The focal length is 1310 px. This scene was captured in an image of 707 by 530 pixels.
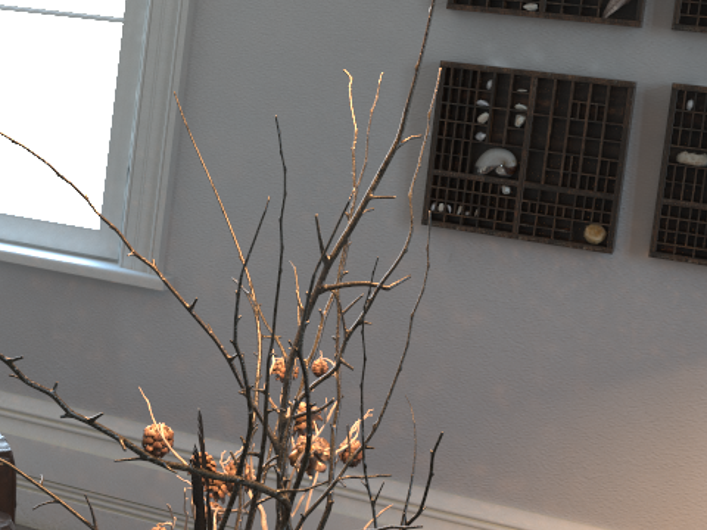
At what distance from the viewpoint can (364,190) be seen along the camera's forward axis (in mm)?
3400

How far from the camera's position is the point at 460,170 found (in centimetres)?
326

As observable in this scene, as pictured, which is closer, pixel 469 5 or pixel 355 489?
pixel 469 5

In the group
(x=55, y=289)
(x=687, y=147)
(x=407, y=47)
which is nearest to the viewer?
(x=687, y=147)

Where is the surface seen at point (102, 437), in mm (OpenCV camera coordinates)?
(-700, 482, 3644)

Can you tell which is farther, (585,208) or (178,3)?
(178,3)

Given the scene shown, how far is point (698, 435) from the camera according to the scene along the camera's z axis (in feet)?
10.6

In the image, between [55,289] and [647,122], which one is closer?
[647,122]

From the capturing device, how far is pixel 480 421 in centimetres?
337

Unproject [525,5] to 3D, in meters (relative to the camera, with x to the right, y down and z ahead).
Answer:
(0.42, -0.63, 3.19)

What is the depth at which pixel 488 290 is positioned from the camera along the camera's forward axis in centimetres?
334

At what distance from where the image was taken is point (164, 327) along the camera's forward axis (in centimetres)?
359

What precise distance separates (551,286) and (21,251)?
1.47m

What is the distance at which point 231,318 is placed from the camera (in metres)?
3.53

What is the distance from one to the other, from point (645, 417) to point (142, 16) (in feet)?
5.54

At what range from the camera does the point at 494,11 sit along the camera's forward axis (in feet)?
10.5

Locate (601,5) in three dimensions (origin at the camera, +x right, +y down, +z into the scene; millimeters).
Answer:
(597, -628, 3175)

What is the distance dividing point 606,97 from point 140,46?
4.19ft

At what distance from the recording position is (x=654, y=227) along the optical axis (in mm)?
3153

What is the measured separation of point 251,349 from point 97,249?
54 centimetres

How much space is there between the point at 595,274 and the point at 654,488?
528mm

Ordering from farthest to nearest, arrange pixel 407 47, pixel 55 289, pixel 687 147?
1. pixel 55 289
2. pixel 407 47
3. pixel 687 147

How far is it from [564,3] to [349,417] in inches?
46.9
